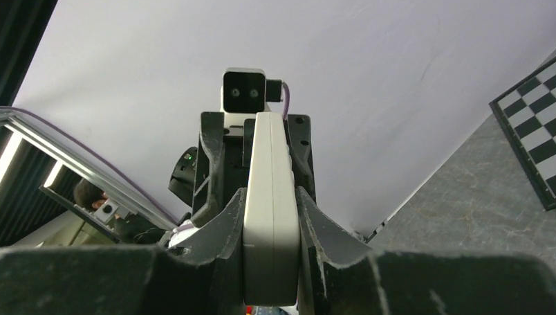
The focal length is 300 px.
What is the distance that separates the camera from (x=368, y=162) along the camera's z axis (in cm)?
76.0

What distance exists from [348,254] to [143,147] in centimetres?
79.1

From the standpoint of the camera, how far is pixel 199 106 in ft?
2.410

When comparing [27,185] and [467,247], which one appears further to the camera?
[27,185]

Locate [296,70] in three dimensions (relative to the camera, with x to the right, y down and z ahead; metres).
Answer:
(0.043, -0.204, 0.702)

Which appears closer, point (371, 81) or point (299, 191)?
point (299, 191)

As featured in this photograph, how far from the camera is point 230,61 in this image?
701mm

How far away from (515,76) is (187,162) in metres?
0.761

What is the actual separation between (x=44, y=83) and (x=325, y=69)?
693mm

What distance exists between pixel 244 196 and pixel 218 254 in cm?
5.6

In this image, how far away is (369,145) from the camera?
2.448ft

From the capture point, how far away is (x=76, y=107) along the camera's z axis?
29.46 inches

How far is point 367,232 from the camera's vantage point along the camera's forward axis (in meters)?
0.816

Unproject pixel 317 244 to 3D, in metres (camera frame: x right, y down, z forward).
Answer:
(0.011, 0.023, 0.080)

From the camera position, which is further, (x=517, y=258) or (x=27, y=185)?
(x=27, y=185)

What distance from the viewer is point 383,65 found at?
0.691m

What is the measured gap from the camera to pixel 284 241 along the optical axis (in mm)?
95

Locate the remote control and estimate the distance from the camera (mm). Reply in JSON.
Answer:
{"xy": [270, 219], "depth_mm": 101}
